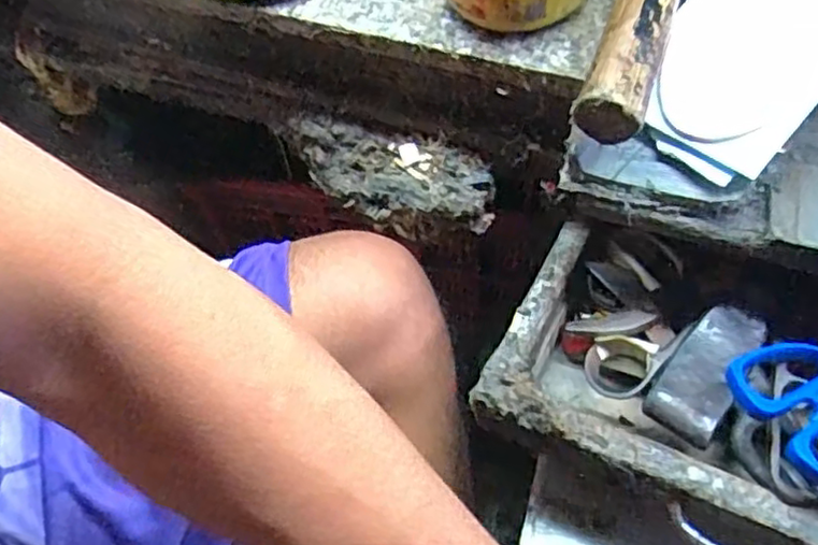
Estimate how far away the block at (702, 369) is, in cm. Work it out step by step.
Edge pixels: (739, 309), (669, 431)
True span ~ 8.2 cm
Span in the image = sqrt((739 - 669)**2 + (431 - 309)**2) = 141 px
Focal length ~ 720 px
Distance from the camera = focal length * true span / span in the image = 720 * 8.2 / 141 = 41.9 cm
